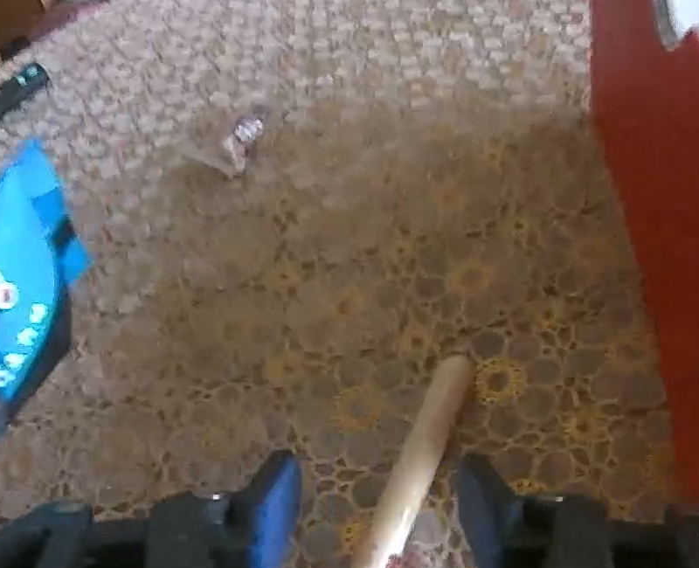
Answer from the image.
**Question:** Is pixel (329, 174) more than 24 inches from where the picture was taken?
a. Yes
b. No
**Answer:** b

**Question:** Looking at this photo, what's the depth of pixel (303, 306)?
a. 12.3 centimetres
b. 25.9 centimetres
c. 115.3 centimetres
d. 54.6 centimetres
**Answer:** b

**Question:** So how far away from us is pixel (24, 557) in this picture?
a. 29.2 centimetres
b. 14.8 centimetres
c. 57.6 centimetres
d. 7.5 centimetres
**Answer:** d

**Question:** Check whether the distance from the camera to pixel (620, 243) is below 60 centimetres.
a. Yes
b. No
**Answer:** a

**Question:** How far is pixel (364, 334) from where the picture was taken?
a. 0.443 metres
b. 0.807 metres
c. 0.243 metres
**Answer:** c

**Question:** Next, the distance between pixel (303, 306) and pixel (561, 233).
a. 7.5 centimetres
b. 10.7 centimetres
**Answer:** b

